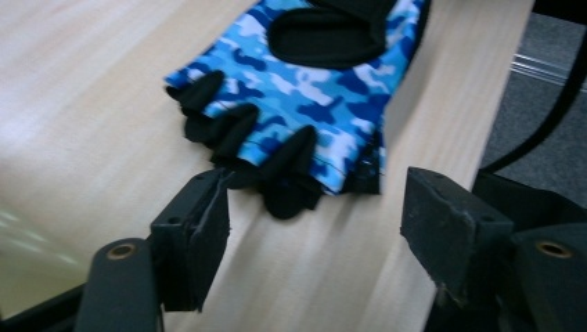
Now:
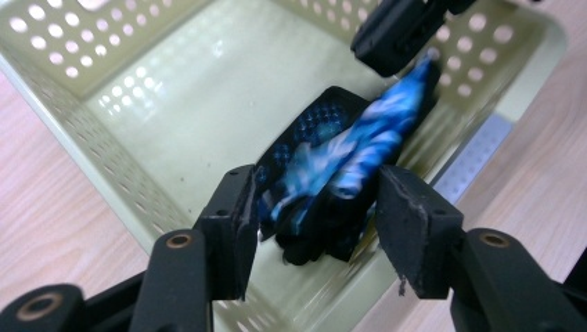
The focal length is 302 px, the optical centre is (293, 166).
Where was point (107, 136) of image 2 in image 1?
out of view
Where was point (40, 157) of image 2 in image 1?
out of view
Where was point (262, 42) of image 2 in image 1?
out of view
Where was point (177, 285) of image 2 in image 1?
on the gripper
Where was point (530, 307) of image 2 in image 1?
on the gripper
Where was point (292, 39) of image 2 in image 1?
out of view
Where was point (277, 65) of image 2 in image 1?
out of view
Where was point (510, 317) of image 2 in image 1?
on the gripper
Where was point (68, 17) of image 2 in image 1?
out of view
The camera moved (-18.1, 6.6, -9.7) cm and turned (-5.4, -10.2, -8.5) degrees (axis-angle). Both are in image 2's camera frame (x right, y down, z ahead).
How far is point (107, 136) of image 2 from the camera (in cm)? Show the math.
Same point in image 1: out of view, so can't triangulate
Depth ~ 22.9 cm
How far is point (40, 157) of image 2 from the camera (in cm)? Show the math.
Same point in image 1: out of view, so can't triangulate
Depth ~ 25.4 cm
